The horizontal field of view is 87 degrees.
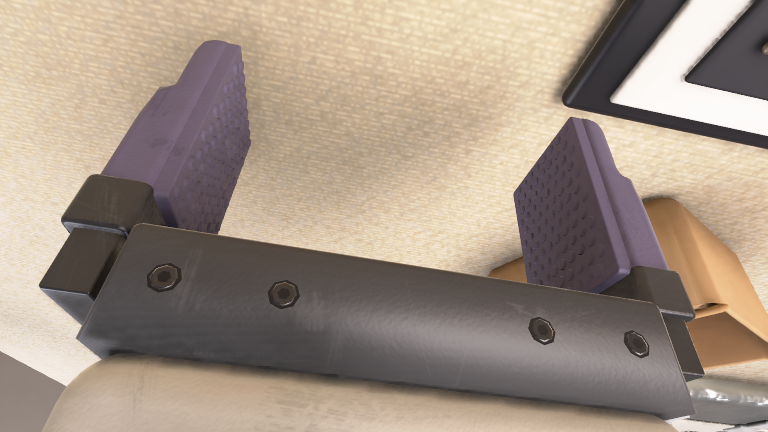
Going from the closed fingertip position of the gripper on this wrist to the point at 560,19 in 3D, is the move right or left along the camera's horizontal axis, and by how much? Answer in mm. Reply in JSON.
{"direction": "right", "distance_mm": 55}

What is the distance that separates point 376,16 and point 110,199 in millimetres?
105

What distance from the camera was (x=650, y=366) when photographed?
68mm

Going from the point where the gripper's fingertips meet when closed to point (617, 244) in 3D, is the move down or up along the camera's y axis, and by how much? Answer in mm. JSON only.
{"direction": "down", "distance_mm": 34}

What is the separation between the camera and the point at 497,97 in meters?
0.163

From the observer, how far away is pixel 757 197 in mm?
199

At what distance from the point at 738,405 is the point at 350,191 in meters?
0.476

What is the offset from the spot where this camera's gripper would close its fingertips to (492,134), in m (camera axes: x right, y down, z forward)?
(0.043, -0.009, 0.050)

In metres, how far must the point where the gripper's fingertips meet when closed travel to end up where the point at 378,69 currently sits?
0.041

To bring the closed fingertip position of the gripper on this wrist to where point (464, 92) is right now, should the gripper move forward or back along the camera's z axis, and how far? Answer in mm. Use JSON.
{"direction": "forward", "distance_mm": 34}

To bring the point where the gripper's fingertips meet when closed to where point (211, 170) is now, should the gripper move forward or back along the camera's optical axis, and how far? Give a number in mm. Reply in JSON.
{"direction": "back", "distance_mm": 29}

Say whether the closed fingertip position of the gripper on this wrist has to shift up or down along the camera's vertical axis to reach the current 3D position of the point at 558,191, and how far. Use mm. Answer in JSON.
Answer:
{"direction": "down", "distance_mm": 20}

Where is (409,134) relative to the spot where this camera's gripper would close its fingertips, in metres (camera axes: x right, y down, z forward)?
(0.007, -0.010, 0.053)

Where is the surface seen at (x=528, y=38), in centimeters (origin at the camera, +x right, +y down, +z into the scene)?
(5.1, -6.3, 14.2)

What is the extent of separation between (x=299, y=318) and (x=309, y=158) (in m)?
0.147

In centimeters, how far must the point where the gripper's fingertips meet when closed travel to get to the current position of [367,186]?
8.6

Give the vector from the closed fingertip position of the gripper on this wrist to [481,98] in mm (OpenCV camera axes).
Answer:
(35, -21, 35)

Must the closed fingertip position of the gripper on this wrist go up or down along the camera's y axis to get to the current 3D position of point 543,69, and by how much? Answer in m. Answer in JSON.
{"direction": "up", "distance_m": 0.028}

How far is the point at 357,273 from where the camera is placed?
6.7cm

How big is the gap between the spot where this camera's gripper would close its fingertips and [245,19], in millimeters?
71
